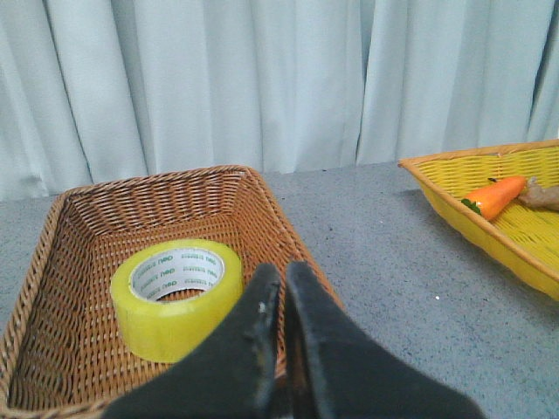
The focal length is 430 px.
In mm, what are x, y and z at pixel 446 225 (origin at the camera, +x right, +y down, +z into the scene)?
(217, 44, 562)

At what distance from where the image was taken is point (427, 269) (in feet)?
1.573

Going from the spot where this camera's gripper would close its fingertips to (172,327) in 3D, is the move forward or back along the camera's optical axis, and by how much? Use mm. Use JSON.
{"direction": "forward", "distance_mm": 210}

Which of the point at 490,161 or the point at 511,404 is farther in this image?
the point at 490,161

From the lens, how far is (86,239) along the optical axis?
1.654 feet

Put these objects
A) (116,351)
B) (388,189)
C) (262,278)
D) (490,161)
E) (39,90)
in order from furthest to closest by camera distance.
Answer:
(388,189), (490,161), (39,90), (116,351), (262,278)

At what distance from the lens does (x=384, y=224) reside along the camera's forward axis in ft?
1.858

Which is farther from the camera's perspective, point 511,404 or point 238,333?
point 511,404

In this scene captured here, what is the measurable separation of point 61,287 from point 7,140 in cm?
31.6

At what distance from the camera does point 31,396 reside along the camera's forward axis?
288 millimetres

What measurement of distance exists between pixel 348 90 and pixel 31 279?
0.487m

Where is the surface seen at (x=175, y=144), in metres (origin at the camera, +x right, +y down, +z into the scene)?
(-0.159, -0.072, 0.657)

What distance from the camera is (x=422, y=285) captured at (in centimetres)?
45.4

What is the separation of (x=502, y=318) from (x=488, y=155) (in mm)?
275

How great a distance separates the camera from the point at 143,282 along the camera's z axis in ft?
1.281

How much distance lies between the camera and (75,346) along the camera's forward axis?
0.368 metres

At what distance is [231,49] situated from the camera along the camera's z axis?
612mm

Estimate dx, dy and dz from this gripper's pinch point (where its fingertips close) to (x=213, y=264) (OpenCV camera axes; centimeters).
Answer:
(-6.2, 3.4, 28.5)

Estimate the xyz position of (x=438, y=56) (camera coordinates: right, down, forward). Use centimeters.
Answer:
(25.6, -21.9, 69.9)

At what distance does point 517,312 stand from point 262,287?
40.7cm

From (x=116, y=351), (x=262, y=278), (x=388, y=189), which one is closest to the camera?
(x=262, y=278)

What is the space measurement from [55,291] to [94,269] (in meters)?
0.081

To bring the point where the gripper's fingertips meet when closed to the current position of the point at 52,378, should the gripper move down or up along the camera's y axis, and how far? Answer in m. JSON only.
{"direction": "down", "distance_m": 0.105}

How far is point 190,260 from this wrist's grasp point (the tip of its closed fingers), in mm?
310

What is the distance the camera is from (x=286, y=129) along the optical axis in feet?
2.282

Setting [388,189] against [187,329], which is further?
[388,189]

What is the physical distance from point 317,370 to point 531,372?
14.74 inches
